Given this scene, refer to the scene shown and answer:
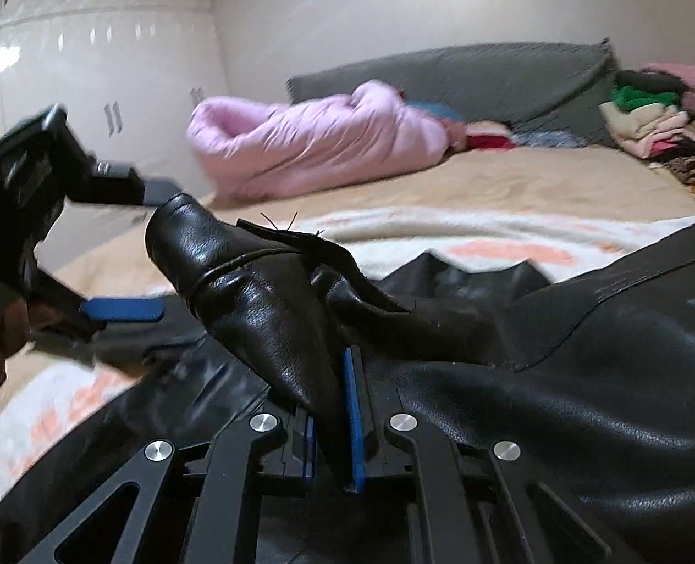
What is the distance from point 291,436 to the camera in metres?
0.075

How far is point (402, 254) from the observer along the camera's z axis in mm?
464

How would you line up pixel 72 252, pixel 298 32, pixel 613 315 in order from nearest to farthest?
pixel 613 315
pixel 72 252
pixel 298 32

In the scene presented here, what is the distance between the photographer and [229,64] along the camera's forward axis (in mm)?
2373

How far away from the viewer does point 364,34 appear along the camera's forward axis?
1.827 metres

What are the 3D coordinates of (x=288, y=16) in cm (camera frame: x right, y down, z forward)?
(-42.6, -203.8, 196.0)

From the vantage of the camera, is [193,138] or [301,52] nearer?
[193,138]

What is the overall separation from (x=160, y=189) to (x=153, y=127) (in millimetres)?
2490

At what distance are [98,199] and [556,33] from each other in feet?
7.570

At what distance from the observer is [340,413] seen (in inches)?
3.43

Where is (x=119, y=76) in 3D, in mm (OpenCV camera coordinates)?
(-1554, -1418, 1585)

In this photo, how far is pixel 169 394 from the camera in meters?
0.250

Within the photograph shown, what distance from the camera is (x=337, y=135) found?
93.6 centimetres

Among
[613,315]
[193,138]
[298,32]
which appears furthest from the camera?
[298,32]

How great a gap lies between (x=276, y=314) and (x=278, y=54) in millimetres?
2772

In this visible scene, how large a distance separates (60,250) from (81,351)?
1.808 meters

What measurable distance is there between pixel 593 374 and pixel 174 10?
3201 millimetres

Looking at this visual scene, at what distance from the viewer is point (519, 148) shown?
135.5 cm

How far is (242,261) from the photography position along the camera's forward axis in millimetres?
101

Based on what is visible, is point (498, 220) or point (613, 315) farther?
point (498, 220)

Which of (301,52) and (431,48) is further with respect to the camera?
(301,52)

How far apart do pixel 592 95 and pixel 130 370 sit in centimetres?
214.4

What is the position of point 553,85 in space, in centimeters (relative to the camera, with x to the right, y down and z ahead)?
(114.3, -106.1, 134.8)
